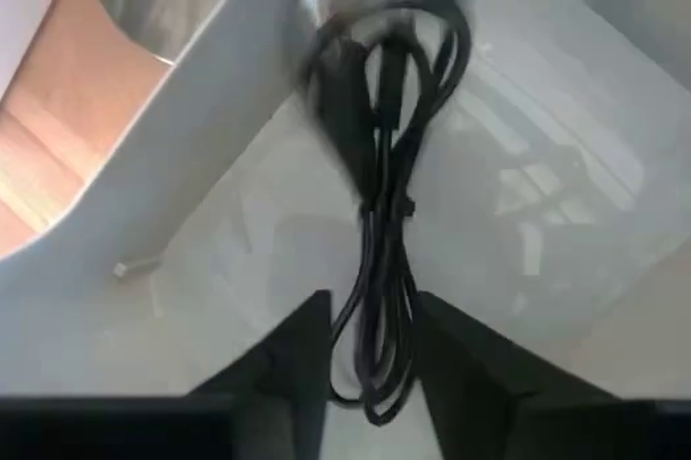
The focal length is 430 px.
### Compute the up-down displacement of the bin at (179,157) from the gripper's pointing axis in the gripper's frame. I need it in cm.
3.3 cm up

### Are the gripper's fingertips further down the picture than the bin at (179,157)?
yes

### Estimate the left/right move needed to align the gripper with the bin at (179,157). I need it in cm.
5.5 cm left

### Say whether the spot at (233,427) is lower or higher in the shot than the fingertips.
lower

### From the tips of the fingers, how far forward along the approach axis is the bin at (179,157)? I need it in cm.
2.7 cm

